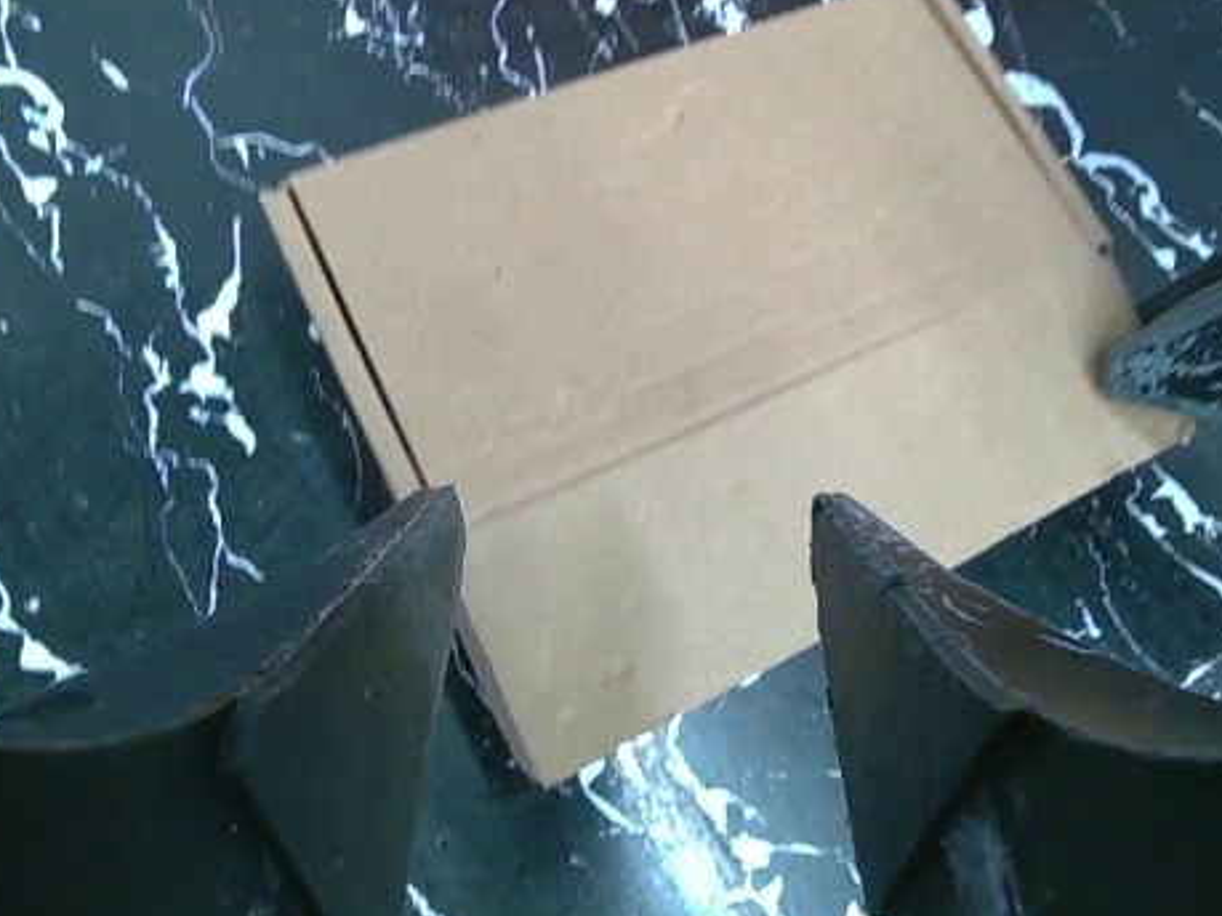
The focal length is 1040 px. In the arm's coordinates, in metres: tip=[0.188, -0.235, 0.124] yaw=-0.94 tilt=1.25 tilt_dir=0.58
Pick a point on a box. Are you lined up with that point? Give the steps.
Box: pixel (690, 291)
Spot straight below the gripper: (580, 594)
Error right in the picture: about 0.022 m
Error up in the picture: about 0.068 m
Picture right, in the arm's axes = (cos(yaw), sin(yaw)) = (cos(-0.94), sin(-0.94)) = (0.590, -0.808)
Picture up, in the arm's axes = (-sin(yaw), cos(yaw)) = (0.808, 0.590)
Move = error right * picture right + error up * picture up = 0.022 * (0.590, -0.808) + 0.068 * (0.808, 0.590) = (0.068, 0.022) m
Target = tip + move = (0.188, -0.235) + (0.068, 0.022) = (0.256, -0.213) m
Distance to move = sqrt(0.068^2 + 0.022^2) = 0.071 m
Lined up (within 0.02 m)? 0.071 >= 0.02, so no
